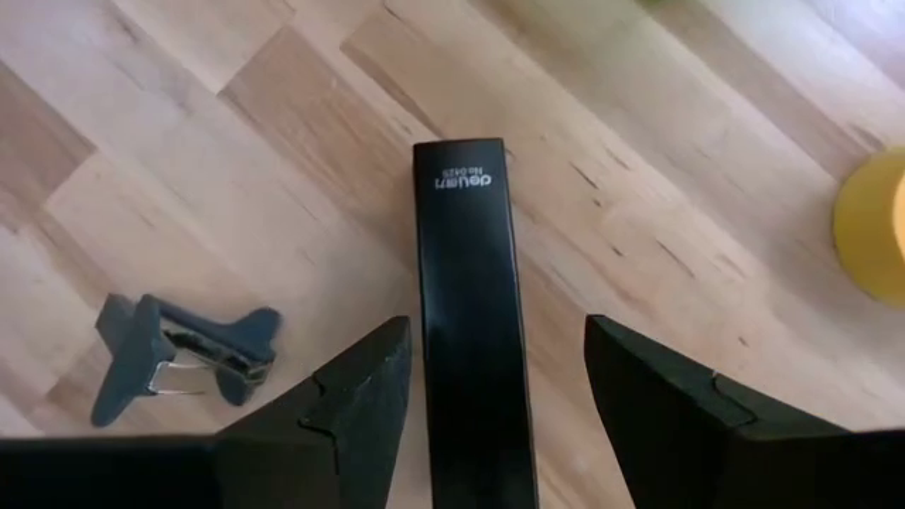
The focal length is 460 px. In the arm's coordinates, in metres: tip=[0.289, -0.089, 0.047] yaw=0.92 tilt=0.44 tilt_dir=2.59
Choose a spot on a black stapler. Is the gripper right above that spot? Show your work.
Black stapler: pixel (467, 283)
Spot straight below the gripper: (501, 327)
Gap right in the picture ~ -0.009 m
Gap up in the picture ~ 0.012 m
Picture right, in the arm's axes = (cos(yaw), sin(yaw)) = (cos(0.92), sin(0.92)) = (0.606, 0.796)
Picture up, in the arm's axes = (-sin(yaw), cos(yaw)) = (-0.796, 0.606)
Move = gap right * picture right + gap up * picture up = -0.009 * (0.606, 0.796) + 0.012 * (-0.796, 0.606) = (-0.015, 0.000) m
Goal = tip + move = (0.289, -0.089) + (-0.015, 0.000) = (0.274, -0.089) m
Length of the move = sqrt((-0.015)**2 + 0.000**2) = 0.015 m
Lined up (within 0.02 m)? 0.015 < 0.02, so yes
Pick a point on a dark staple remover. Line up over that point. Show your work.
Dark staple remover: pixel (139, 351)
Spot straight below the gripper: (501, 327)
Gap right in the picture ~ -0.099 m
Gap up in the picture ~ -0.007 m
Picture right, in the arm's axes = (cos(yaw), sin(yaw)) = (cos(0.92), sin(0.92)) = (0.606, 0.796)
Picture up, in the arm's axes = (-sin(yaw), cos(yaw)) = (-0.796, 0.606)
Move = gap right * picture right + gap up * picture up = -0.099 * (0.606, 0.796) + (-0.007) * (-0.796, 0.606) = (-0.054, -0.083) m
Goal = tip + move = (0.289, -0.089) + (-0.054, -0.083) = (0.235, -0.172) m
Length of the move = sqrt((-0.054)**2 + (-0.083)**2) = 0.099 m
Lined up before the move (within 0.02 m)? 0.099 >= 0.02, so no
